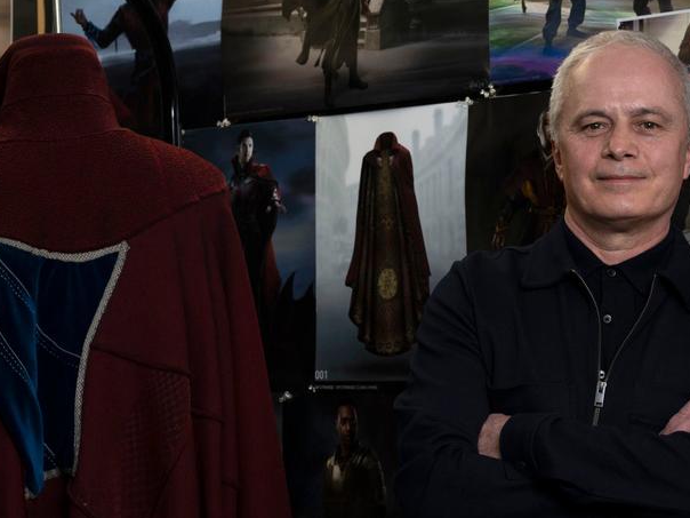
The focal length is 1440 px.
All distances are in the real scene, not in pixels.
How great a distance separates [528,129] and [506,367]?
0.81m

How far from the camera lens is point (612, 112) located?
6.88 feet

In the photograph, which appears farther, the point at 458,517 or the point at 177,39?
the point at 177,39

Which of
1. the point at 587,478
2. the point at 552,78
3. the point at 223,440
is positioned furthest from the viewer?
the point at 552,78

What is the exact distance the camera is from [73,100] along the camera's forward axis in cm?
233

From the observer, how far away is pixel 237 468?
2293mm

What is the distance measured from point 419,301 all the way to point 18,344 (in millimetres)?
943

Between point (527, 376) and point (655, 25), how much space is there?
87cm

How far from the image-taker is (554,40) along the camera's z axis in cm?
272

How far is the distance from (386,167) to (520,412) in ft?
3.25

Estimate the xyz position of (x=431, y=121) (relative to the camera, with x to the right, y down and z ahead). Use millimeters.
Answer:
(170, -270, 2862)

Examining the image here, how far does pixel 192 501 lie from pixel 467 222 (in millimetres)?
877

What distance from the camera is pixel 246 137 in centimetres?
309

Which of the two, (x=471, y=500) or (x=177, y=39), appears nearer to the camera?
(x=471, y=500)

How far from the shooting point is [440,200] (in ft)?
9.33

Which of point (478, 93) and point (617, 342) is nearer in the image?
point (617, 342)

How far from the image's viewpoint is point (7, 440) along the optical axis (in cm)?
217

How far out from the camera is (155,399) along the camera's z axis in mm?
2235

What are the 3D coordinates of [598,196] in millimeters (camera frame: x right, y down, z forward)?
(364, -90, 2074)

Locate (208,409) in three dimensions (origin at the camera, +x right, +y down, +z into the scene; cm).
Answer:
(-21, 24, 227)

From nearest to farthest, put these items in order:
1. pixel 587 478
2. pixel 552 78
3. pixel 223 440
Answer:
pixel 587 478 < pixel 223 440 < pixel 552 78

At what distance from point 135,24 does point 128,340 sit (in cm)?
126

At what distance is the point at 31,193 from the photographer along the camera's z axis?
7.41ft
